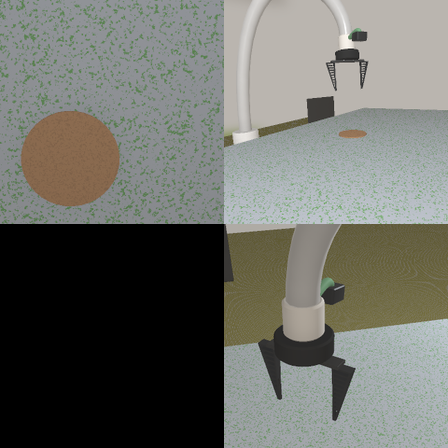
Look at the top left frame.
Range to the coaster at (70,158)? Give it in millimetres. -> Looks like 299 mm.
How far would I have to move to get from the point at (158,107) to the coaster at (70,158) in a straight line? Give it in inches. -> Best guess: 4.0 in.
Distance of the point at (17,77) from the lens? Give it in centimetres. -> Around 28.6 cm.
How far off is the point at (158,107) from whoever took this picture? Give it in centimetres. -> It's about 30.7 cm away.
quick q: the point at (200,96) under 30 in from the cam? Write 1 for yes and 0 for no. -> 1
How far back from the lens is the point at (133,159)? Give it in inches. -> It's about 12.3 in away.
